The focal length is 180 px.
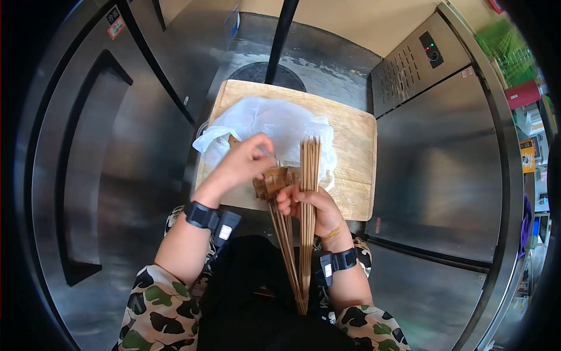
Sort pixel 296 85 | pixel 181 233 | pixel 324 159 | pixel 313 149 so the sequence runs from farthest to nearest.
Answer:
pixel 296 85 → pixel 324 159 → pixel 313 149 → pixel 181 233

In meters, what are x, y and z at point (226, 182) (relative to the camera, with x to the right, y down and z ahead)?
(-0.093, 0.005, 0.264)

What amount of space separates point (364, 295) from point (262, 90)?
1.806ft

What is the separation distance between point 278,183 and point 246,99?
0.221 metres

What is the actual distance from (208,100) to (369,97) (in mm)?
931

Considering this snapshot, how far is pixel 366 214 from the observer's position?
0.487m

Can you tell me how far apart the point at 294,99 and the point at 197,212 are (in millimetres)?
381

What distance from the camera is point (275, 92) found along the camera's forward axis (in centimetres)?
45.6

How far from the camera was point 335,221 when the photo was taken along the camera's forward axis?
0.981ft

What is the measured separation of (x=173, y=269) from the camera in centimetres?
20.8

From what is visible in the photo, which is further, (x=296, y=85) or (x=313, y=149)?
(x=296, y=85)

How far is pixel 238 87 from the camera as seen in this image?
43.3cm

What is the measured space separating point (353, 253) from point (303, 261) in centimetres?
9.8

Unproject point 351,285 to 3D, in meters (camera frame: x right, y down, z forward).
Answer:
(0.120, 0.202, 0.285)

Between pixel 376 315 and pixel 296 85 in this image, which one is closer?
pixel 376 315

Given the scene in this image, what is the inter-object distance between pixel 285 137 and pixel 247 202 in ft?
0.577

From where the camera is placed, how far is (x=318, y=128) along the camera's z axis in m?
0.374

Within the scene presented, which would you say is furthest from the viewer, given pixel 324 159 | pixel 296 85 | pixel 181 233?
pixel 296 85

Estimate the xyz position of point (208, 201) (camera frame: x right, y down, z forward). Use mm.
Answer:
(-120, 32, 252)

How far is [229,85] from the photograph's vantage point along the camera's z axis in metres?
0.429

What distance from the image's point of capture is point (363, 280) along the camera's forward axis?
29.0 centimetres

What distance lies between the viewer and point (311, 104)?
18.76 inches

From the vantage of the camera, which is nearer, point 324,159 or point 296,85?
point 324,159
